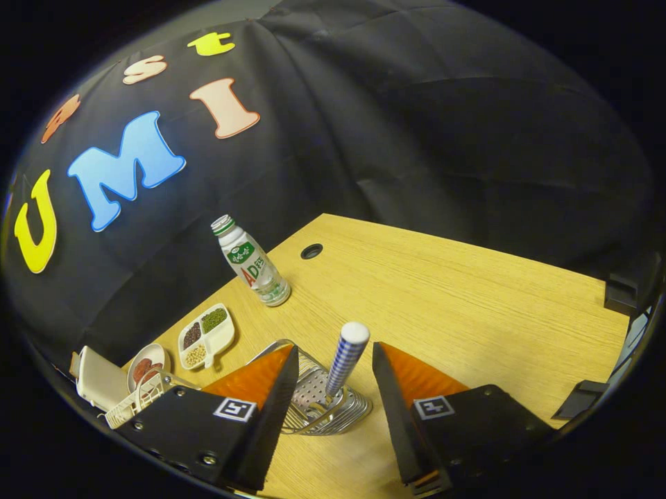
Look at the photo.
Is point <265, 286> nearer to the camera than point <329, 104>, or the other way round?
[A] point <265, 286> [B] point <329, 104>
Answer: A
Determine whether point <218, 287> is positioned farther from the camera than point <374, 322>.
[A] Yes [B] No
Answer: A
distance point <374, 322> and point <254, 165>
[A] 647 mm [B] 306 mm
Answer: A
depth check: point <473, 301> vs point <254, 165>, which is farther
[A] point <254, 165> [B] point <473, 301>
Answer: A
